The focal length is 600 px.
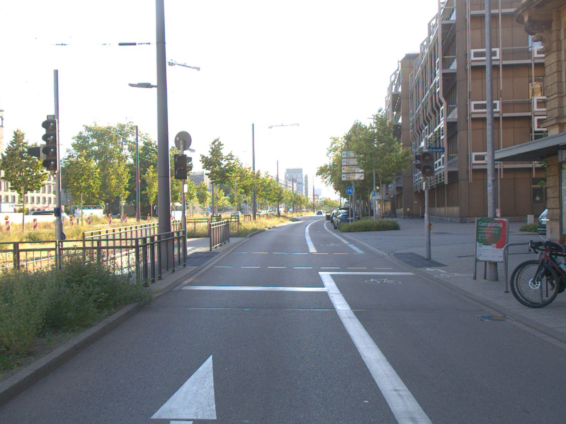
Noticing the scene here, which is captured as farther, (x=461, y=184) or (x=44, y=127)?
(x=461, y=184)

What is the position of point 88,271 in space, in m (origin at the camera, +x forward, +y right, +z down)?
(8.30, -2.69, 0.79)

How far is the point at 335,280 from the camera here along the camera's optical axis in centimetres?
1285

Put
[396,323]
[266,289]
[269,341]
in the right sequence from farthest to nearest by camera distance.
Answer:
[266,289]
[396,323]
[269,341]

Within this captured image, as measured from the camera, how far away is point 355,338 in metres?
7.22

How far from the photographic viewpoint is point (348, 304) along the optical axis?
31.5 feet

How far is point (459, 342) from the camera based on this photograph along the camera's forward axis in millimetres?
6974

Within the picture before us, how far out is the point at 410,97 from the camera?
7809 centimetres

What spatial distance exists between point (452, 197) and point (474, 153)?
6.02m

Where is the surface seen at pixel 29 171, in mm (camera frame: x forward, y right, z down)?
(34617, -14655, -2214)

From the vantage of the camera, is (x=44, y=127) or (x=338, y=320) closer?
(x=338, y=320)

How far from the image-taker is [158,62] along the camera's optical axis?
15.3 meters

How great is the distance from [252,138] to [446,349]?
2141 inches

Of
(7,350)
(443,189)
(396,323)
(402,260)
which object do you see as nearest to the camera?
(7,350)

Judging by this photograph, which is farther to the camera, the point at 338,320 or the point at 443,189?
the point at 443,189

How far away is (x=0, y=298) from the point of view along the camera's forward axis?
21.2 ft

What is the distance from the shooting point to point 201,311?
29.3 feet

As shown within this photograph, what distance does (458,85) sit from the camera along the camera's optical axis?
50323mm

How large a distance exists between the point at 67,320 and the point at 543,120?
63.9 feet

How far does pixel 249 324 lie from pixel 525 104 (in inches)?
1857

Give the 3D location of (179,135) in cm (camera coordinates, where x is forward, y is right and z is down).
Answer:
(1860, -322, -226)

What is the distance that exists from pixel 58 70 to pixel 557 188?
17.0 meters

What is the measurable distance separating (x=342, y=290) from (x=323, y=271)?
11.0ft
